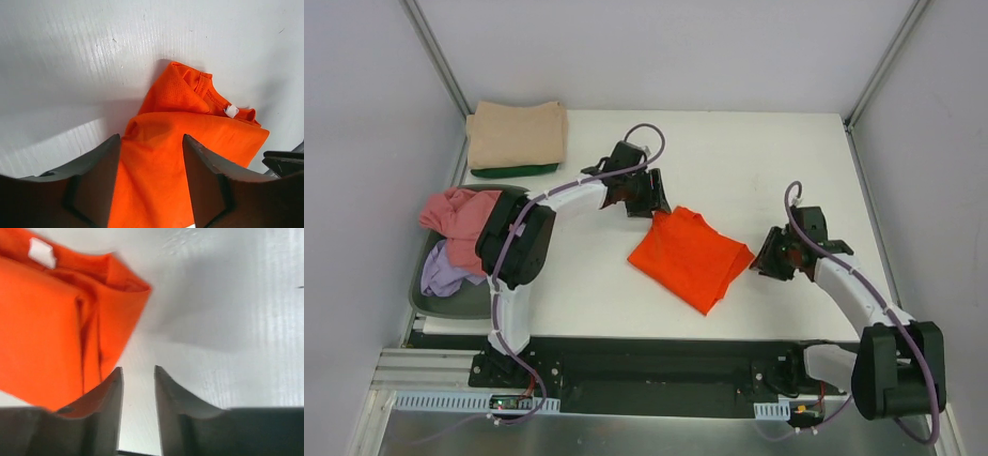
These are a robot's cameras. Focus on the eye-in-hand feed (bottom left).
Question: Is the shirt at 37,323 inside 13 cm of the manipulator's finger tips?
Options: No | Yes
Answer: Yes

